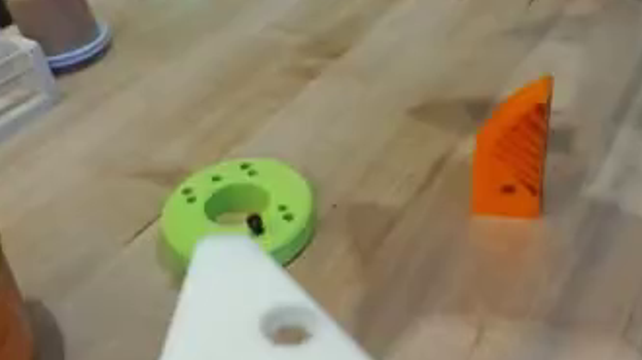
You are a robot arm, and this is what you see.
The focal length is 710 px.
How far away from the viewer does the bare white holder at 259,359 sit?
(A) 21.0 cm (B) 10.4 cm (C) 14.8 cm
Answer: B
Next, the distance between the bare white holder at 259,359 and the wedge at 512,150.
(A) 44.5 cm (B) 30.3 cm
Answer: B
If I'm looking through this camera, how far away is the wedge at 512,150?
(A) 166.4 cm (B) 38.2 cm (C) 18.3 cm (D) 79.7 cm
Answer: B
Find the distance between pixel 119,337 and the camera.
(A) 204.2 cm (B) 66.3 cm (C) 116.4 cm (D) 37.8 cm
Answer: D
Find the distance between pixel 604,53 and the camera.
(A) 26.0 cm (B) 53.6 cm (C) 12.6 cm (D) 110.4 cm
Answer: B
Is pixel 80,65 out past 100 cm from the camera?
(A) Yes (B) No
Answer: B
